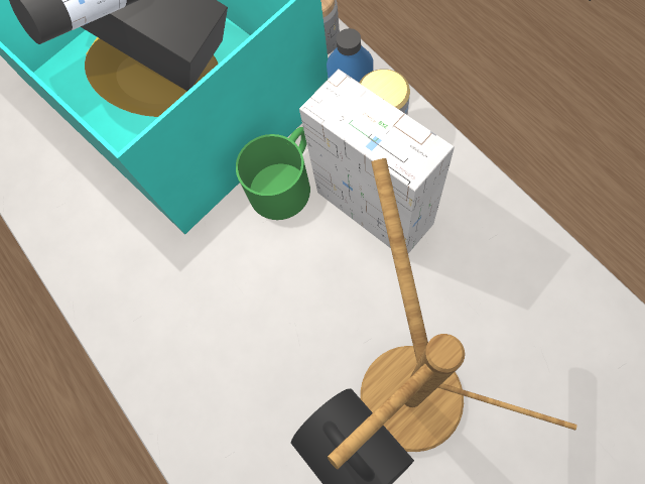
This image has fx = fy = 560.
**Can you measure the mug at <274, 173> to the box at <363, 137>, in metres?**
around 0.251 m

**Which sits in front relative to the camera, the box at <363, 137> or the mug at <274, 173>?**
the box

**Who's farther from the camera here, the spot at <211, 55> or the spot at <436, 429>?**
the spot at <211, 55>

**distance from camera to the spot at <154, 56>, in metres?**
around 0.776 m

